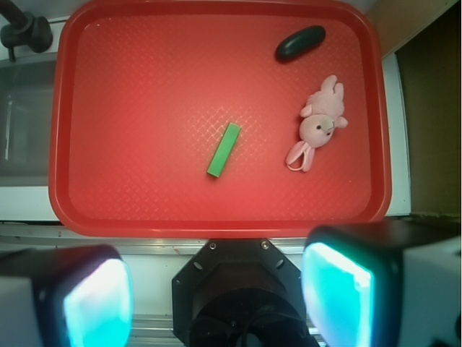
- the plastic pickle major axis length: 75 mm
- the plastic pickle span across: 28 mm
- the pink plush toy depth: 278 mm
